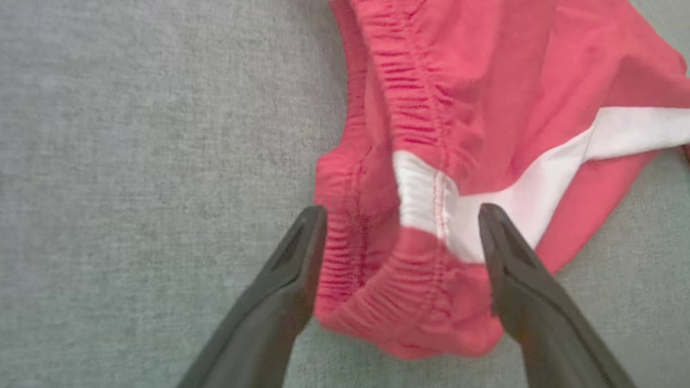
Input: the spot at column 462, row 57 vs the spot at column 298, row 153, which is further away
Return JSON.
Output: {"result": "spot at column 298, row 153"}
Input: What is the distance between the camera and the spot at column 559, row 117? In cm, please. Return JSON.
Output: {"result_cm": 15.7}
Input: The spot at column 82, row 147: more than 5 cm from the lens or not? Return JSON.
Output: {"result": true}
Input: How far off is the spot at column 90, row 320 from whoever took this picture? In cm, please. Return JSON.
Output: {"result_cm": 11.4}
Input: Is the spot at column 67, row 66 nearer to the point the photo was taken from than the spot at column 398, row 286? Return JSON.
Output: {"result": false}
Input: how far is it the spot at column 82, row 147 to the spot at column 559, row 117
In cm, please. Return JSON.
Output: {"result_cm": 17.4}
